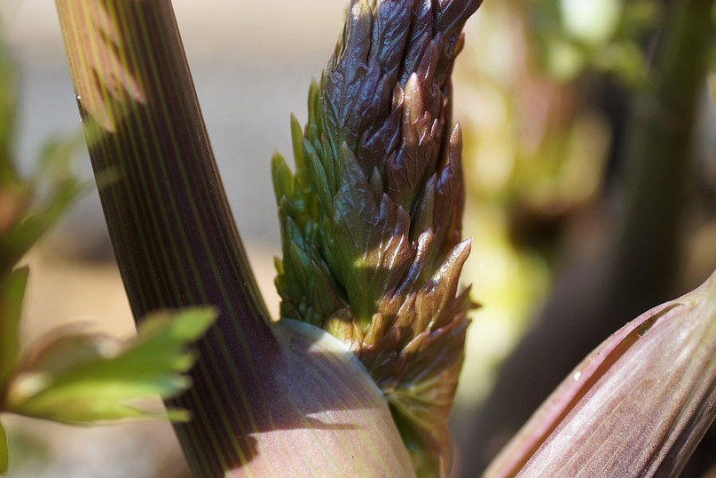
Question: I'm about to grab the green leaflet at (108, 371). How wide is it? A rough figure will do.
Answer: Approximately 8 mm.

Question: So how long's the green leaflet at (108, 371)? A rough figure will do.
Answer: Best guess, 19 mm.

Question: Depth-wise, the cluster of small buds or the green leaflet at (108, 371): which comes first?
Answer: The closer one is the green leaflet.

